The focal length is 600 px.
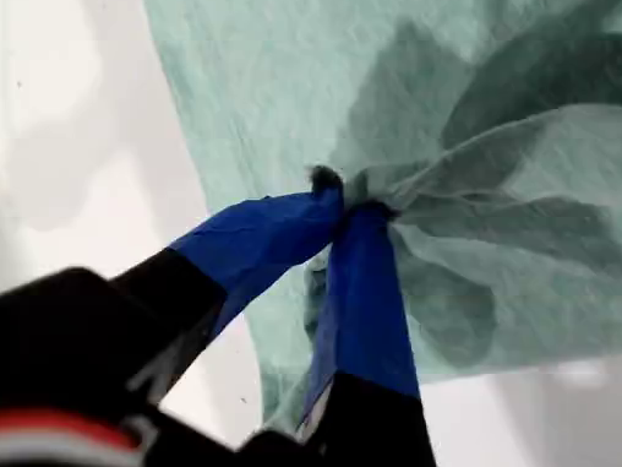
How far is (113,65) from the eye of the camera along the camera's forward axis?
0.27 m

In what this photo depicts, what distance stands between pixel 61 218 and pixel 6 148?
1.92 inches

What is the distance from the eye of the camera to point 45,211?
338mm

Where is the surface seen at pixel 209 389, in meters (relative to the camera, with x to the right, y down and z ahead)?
(-0.051, 0.079, 0.304)

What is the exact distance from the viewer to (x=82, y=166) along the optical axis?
0.30 m

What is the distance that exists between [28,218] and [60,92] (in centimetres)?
9.2

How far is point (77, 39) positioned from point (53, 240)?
12.1 centimetres

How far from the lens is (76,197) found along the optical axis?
31.7cm

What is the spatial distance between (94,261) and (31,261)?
6.0 cm

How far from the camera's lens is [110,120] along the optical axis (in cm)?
28.0

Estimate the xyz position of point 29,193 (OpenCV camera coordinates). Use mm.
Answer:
(-153, -22, 340)

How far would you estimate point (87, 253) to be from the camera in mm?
328

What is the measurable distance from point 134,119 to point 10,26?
0.279 ft

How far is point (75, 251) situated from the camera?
13.14 inches

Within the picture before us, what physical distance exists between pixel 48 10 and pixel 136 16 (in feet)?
0.19

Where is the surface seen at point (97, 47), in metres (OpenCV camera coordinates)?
(-0.091, -0.079, 0.266)

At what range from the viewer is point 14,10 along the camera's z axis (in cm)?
29.1

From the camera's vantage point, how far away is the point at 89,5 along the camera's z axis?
26.0cm
